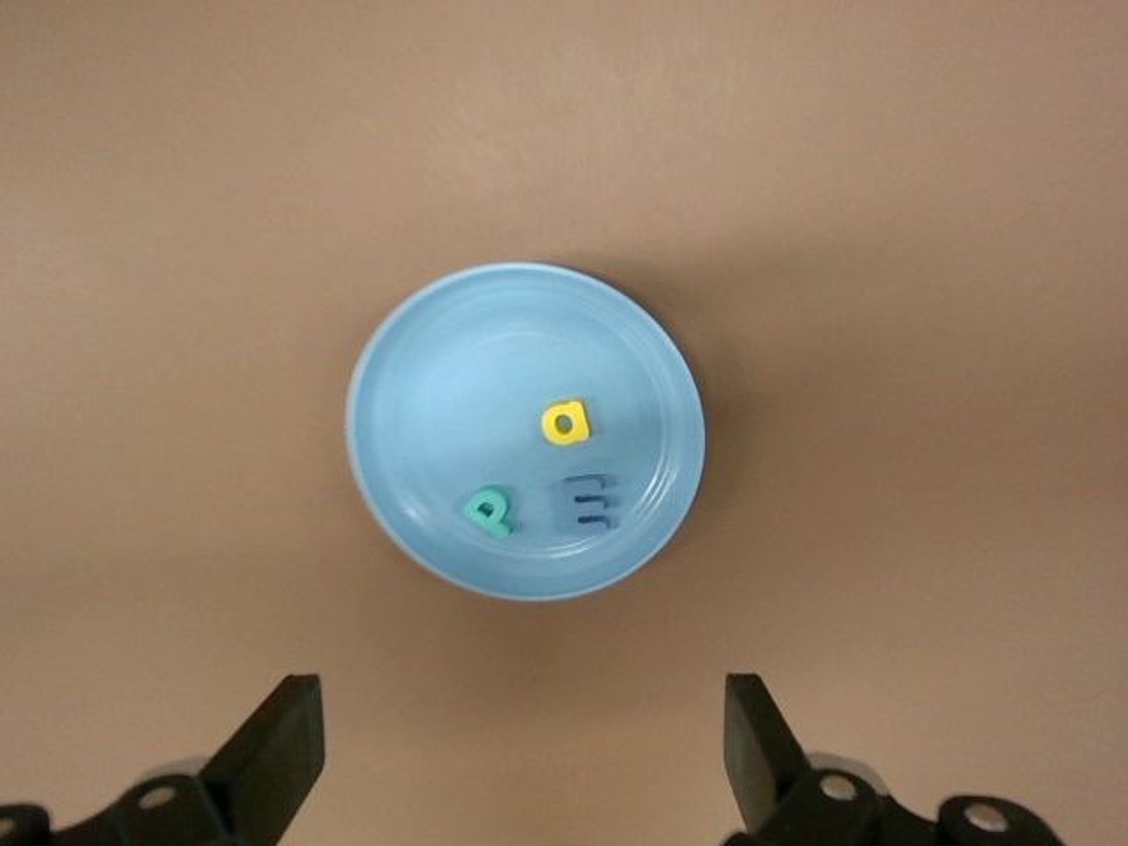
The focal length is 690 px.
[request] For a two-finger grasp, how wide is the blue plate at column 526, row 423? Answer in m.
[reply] ~0.198 meters.
